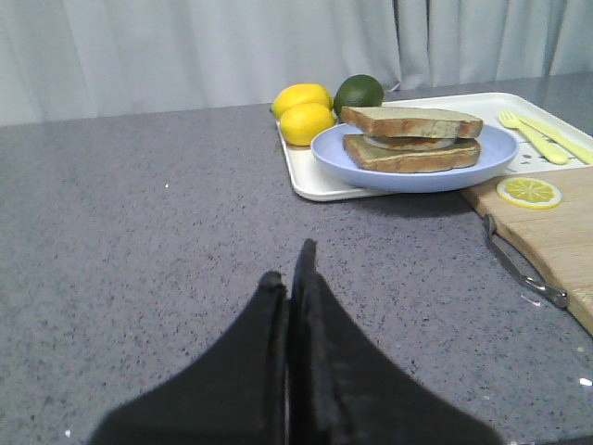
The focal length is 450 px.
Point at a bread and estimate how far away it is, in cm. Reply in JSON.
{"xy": [461, 155], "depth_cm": 48.9}
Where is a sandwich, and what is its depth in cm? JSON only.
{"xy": [404, 139], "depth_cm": 50.5}
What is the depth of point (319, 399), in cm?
6.9
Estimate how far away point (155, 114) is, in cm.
76.6
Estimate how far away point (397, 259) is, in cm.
39.8
